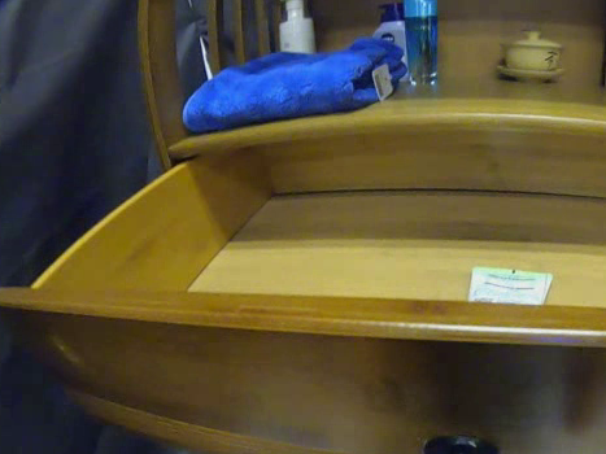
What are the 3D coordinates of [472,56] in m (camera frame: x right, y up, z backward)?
(0.209, 0.297, -0.542)

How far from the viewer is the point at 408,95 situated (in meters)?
0.393

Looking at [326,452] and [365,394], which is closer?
[365,394]

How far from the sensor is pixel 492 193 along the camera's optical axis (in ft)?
1.245

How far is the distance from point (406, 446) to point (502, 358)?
0.069m

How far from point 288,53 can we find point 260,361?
419mm

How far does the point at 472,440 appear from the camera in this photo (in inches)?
4.74

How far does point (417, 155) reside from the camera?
397 millimetres

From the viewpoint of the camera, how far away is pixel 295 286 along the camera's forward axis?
0.320 metres

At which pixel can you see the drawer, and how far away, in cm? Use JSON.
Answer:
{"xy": [484, 331], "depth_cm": 9.6}

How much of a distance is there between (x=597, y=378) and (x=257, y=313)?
10.3 centimetres

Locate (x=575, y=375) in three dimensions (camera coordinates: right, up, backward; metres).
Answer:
(0.074, -0.046, -0.092)

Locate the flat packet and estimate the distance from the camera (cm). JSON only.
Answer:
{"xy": [510, 286], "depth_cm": 25.2}

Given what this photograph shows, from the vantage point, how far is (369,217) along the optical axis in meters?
0.385

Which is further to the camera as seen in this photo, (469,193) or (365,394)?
(469,193)

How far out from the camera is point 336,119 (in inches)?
12.21

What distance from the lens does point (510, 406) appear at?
10.7cm

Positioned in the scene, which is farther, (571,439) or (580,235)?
(580,235)

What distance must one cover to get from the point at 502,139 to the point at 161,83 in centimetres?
31.8
